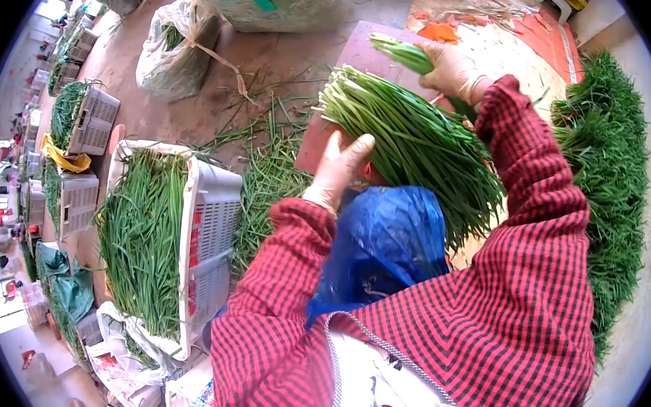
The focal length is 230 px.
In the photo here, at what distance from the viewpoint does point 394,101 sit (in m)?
0.366

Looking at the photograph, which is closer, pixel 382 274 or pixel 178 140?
pixel 382 274

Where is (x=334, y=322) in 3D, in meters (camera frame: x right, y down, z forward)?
(0.011, 0.165, 0.293)

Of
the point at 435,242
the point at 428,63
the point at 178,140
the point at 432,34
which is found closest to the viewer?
the point at 428,63

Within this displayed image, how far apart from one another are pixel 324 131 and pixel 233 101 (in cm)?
60.1

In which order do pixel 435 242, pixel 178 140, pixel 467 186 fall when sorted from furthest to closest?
pixel 178 140
pixel 467 186
pixel 435 242

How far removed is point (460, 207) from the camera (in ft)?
1.367

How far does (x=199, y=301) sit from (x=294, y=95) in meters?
0.806

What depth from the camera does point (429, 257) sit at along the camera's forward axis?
1.084ft

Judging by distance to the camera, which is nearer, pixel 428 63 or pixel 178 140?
pixel 428 63

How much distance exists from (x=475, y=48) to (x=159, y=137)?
156.5cm

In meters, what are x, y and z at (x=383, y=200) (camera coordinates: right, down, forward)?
(0.091, -0.005, 0.353)

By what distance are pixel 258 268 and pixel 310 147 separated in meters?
0.301

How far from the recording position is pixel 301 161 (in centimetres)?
51.0

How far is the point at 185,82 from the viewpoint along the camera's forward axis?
0.766 m

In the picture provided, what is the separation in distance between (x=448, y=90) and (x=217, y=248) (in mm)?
757

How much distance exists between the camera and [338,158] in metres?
0.321

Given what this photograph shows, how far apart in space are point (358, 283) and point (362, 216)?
0.114 meters

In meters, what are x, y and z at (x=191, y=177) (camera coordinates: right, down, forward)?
(-0.325, -0.066, 0.492)

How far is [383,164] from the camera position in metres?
0.437

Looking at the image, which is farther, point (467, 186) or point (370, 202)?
point (467, 186)

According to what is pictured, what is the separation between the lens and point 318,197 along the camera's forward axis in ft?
1.020

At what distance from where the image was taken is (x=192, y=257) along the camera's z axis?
55.0cm
